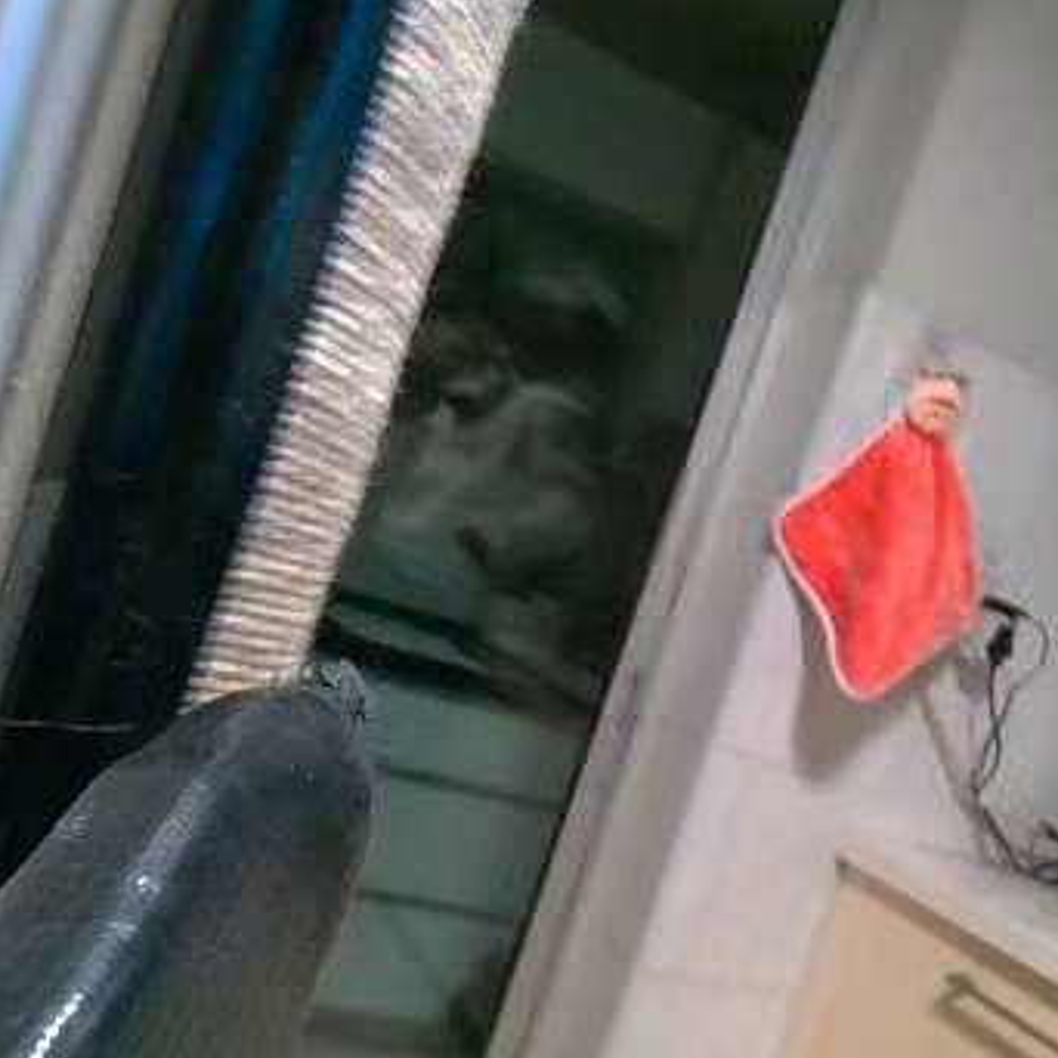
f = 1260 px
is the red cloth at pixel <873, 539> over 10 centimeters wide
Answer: Yes.
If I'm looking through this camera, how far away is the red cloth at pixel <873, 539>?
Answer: Roughly 46.8 inches.
